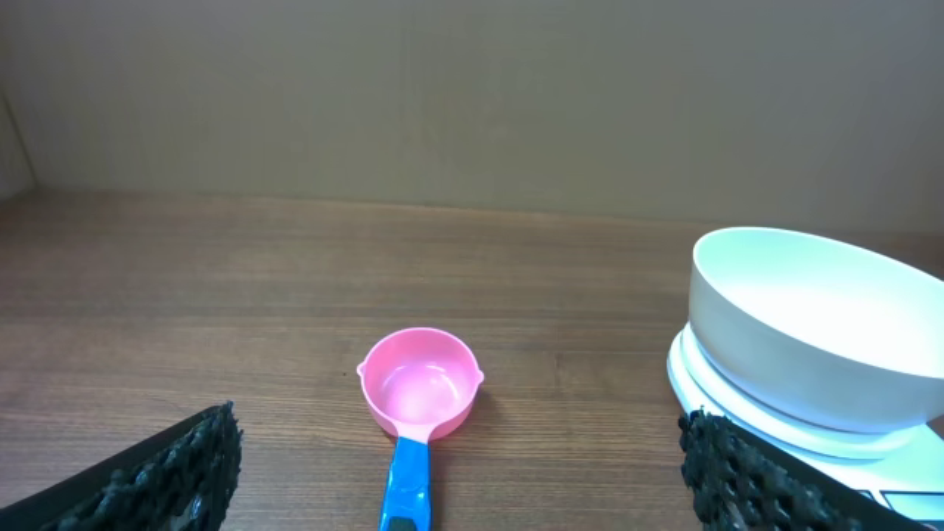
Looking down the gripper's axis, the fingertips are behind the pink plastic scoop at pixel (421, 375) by 195 mm.
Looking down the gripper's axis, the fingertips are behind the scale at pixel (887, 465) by 127 mm.
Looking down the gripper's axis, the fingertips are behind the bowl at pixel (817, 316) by 241 mm.
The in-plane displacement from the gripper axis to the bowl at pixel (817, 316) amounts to 265 mm to the right and 122 mm down.
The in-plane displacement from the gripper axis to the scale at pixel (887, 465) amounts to 241 mm to the right and 153 mm down.
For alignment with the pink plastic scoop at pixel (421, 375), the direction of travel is left.
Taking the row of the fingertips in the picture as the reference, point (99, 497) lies below it.
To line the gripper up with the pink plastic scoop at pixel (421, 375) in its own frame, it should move 36 mm to the left and 142 mm down.
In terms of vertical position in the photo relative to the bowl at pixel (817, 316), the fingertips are further down.
